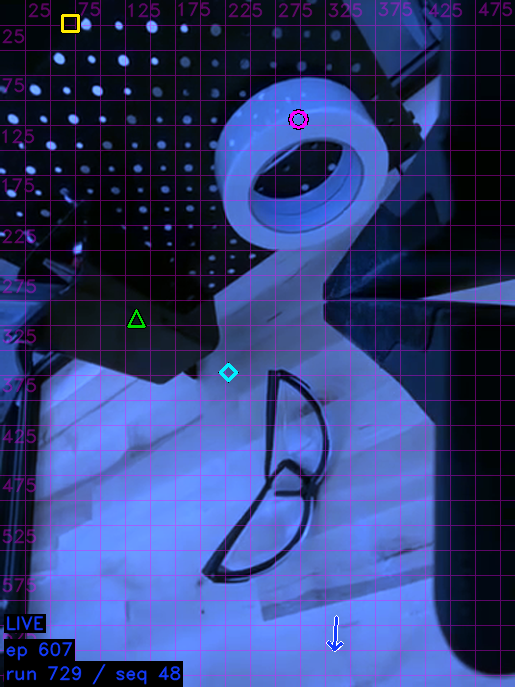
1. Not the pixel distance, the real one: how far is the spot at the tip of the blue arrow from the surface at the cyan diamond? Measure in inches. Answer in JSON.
{"answer_in": 9.2}
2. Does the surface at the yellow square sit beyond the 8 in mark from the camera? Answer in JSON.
{"answer": true}
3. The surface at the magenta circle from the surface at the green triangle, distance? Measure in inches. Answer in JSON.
{"answer_in": 6.6}
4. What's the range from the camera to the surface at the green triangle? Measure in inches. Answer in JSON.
{"answer_in": 13.0}
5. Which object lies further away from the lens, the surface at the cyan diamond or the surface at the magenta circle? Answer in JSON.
{"answer": "surface at the cyan diamond"}
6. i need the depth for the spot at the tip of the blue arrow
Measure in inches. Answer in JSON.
{"answer_in": 11.5}
